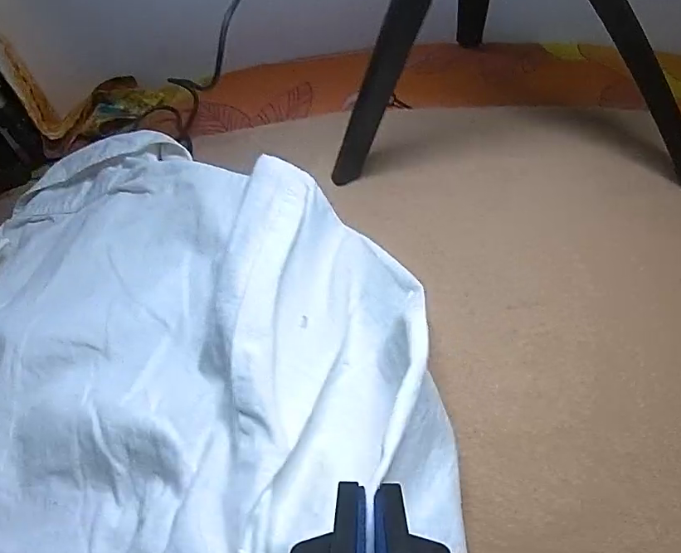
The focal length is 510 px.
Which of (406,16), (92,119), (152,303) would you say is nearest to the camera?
(406,16)

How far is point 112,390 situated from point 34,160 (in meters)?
0.31

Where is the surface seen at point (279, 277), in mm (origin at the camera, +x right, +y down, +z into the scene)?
(-23, 0, 196)

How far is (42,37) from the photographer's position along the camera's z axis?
1.173 feet

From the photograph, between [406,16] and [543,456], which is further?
[406,16]

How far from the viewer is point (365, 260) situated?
0.677 ft

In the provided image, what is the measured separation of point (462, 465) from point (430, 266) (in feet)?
0.28

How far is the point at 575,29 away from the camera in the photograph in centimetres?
28.0

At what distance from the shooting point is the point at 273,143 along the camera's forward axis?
0.30 metres

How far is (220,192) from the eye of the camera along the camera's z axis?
10.15 inches

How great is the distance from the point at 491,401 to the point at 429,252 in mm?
73

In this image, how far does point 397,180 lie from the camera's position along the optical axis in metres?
0.25

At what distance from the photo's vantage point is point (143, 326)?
0.22m

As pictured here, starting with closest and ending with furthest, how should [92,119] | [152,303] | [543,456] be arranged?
[543,456], [152,303], [92,119]

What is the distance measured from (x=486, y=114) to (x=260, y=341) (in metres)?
0.17

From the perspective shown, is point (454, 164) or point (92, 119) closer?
point (454, 164)

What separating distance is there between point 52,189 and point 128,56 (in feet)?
0.43

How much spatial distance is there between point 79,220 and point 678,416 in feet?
1.08

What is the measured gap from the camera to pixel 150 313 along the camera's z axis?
228mm

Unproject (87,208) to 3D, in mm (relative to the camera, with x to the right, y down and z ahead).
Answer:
(-161, -48, 297)

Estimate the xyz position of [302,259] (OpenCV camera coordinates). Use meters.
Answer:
(-0.015, -0.007, 0.205)

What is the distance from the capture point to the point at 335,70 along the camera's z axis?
13.03 inches

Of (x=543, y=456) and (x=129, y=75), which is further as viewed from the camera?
(x=129, y=75)
